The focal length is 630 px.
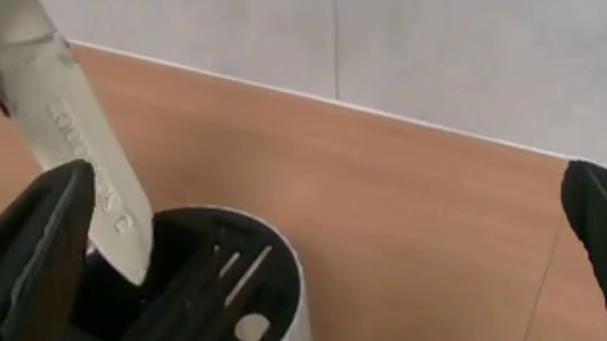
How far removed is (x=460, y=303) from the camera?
613 millimetres

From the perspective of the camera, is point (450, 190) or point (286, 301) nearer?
point (286, 301)

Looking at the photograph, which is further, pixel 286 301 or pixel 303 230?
pixel 303 230

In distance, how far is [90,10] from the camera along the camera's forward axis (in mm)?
963

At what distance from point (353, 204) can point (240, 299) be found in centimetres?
37.7

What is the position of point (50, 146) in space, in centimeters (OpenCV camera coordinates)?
(-13.3, -1.2, 32.6)

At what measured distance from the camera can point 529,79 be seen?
2.332 ft

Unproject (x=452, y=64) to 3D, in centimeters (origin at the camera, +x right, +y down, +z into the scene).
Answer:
(17.4, -12.4, 74.2)

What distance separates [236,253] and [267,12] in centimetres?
49.4

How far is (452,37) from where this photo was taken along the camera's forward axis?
72.2 centimetres

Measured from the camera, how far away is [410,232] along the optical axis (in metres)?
0.691

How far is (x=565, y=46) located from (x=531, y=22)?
45 mm

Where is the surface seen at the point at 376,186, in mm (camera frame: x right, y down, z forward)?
(87, 20, 757)

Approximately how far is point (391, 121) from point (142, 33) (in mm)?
400

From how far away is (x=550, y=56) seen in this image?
0.685 metres

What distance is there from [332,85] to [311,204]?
0.612 ft

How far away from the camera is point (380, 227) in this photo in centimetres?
70.2

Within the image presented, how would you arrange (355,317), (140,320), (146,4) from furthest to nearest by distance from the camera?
(146,4), (355,317), (140,320)

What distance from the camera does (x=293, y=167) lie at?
2.615ft

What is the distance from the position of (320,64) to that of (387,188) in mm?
194

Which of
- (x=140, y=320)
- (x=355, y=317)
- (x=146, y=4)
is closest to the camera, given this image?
(x=140, y=320)

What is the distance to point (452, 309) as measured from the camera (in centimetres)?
60.9
